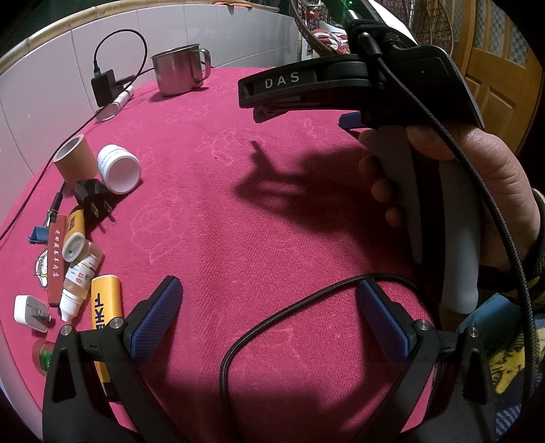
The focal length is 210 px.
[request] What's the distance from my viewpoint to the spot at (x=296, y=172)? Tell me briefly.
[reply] Looking through the camera, the spot at (x=296, y=172) is about 201 mm away.
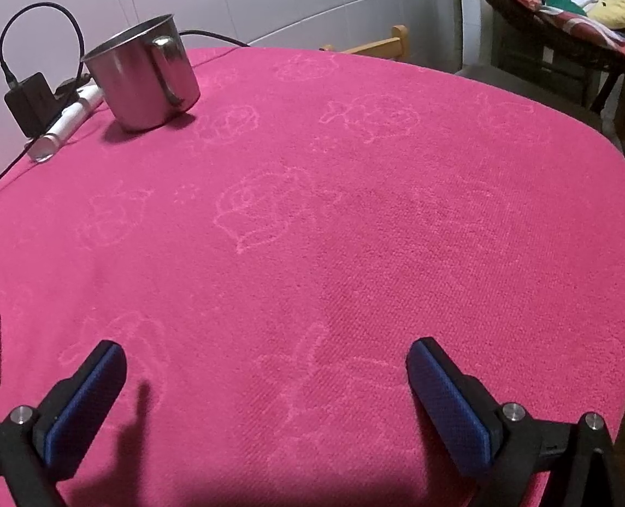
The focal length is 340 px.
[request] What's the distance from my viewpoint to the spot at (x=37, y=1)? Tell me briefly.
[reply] Looking through the camera, the spot at (x=37, y=1) is about 229 mm away.
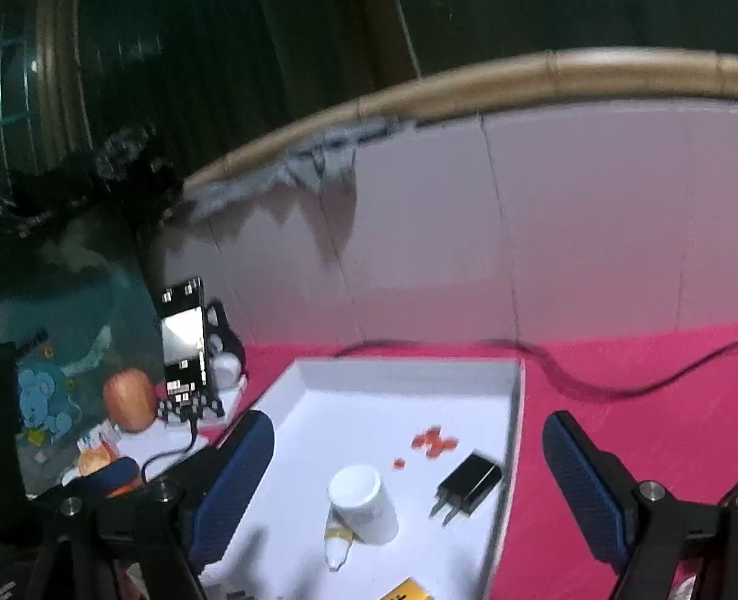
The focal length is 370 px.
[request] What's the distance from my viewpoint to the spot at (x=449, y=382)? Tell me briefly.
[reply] Looking through the camera, the spot at (x=449, y=382) is about 347 mm away.
